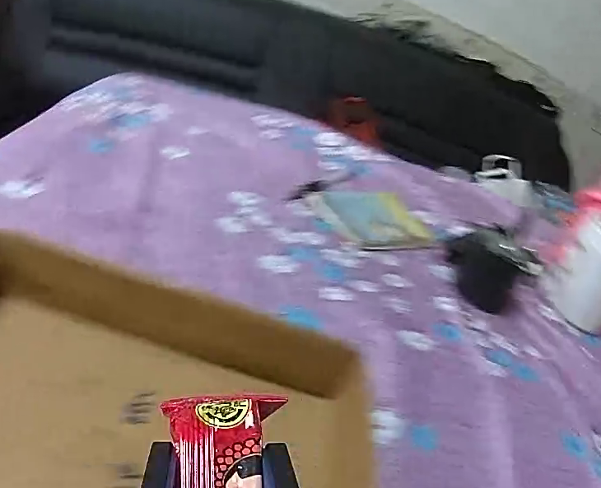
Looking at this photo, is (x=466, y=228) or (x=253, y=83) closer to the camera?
(x=466, y=228)

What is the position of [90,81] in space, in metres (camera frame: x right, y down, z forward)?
(-0.559, -0.472, 1.268)

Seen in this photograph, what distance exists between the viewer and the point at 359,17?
60.79 inches

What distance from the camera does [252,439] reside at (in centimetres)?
11.1

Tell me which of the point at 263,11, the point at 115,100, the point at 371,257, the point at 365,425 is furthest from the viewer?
the point at 263,11

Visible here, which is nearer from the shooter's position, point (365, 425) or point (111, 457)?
point (111, 457)

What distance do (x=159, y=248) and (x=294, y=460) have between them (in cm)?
17.0

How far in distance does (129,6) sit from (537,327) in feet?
4.38

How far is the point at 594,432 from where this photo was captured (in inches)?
13.09

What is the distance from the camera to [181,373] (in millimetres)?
242

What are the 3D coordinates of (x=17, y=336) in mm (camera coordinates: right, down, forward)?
(-140, 43, 220)

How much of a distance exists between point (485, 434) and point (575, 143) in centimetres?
180.1

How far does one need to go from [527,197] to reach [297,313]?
113.8 centimetres

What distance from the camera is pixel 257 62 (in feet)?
4.46

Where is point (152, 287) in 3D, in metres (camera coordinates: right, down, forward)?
(-0.072, 0.021, 0.240)

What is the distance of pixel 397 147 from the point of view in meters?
1.45

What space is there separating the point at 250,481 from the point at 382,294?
28.6 cm

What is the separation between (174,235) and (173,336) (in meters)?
0.11

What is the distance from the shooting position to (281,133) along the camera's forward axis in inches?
23.37

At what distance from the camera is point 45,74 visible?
125.6 centimetres

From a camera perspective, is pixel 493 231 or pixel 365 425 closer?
pixel 365 425

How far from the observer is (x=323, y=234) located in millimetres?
430

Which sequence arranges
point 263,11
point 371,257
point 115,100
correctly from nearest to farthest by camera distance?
point 371,257, point 115,100, point 263,11
